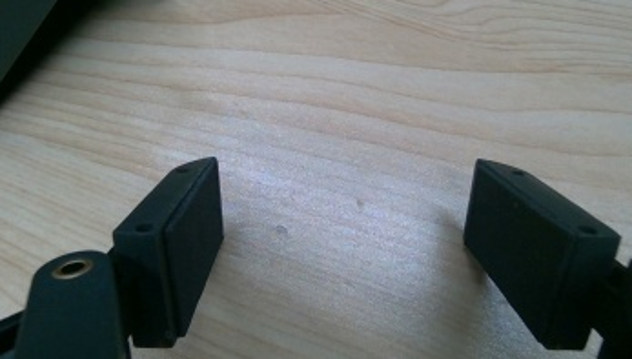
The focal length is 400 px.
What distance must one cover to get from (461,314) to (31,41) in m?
0.16

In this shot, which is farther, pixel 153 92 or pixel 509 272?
pixel 153 92

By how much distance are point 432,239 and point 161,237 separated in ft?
0.23

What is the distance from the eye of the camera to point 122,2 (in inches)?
5.79

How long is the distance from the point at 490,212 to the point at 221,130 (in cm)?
7.8

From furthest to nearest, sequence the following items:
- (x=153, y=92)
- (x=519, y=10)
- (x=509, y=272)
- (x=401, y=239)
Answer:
1. (x=519, y=10)
2. (x=153, y=92)
3. (x=401, y=239)
4. (x=509, y=272)

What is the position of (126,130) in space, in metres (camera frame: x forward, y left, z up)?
(0.120, 0.058, 0.015)

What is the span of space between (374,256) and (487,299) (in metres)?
0.03

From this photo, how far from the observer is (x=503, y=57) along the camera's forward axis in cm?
13.6

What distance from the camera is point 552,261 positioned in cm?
6.6

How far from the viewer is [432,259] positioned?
103mm

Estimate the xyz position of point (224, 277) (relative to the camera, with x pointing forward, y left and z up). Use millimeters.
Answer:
(100, 23, -25)

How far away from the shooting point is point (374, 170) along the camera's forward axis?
0.375 feet

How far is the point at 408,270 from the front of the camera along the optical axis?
10.1 centimetres

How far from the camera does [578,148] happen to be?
0.12m

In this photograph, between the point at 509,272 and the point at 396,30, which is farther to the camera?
the point at 396,30

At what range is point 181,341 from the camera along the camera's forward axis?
3.65 inches

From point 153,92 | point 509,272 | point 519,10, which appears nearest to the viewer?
point 509,272

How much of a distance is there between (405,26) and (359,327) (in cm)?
10.4

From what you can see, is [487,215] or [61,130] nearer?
[487,215]

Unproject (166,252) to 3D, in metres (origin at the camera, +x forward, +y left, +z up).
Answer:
(0.064, 0.024, -0.012)

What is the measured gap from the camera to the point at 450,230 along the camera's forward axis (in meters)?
0.11
